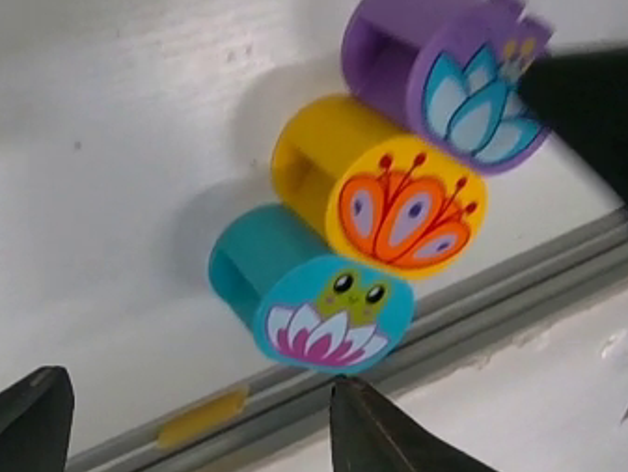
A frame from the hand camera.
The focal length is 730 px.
Input: If I'm looking through this camera, how far away is the surface at <587, 349>? Use a full sentence.
Output: The surface at <587, 349> sits 378 mm from the camera.
Input: Does the surface at <466, 185> appear closer to the camera than the surface at <142, 49> in this picture?
Output: Nope.
Input: Is the surface at <125, 34> nearer than 74 mm to the camera or not?
Output: Nope.
Input: Check whether the distance from the camera to the surface at <105, 344> is below 100 mm.
Output: Nope.
